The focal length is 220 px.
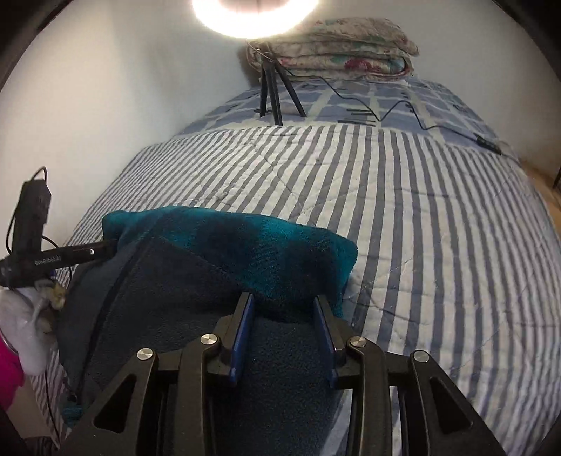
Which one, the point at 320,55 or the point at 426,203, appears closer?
the point at 426,203

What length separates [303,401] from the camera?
78mm

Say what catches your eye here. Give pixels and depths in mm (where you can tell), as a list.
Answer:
- folded floral quilt [333, 48]
- cable [389, 111]
- black tripod [274, 94]: 413 mm

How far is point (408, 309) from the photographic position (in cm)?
15.6

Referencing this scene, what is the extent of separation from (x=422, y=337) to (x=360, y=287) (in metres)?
0.073

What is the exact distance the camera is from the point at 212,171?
1.213 ft

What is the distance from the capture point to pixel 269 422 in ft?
0.230

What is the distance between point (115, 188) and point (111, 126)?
18.5 cm

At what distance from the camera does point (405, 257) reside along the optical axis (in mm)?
187

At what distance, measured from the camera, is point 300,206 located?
26.5 centimetres

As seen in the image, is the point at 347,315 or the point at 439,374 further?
the point at 347,315

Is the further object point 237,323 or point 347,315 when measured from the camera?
point 347,315

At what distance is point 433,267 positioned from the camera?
171 millimetres

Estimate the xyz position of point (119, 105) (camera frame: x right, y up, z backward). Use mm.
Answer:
(-456, 381, -389)

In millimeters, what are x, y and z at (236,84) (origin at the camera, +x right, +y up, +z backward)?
(-198, 689, -757)

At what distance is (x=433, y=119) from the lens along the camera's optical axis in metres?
0.401

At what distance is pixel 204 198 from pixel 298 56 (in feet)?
2.798

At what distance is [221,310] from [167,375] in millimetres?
59
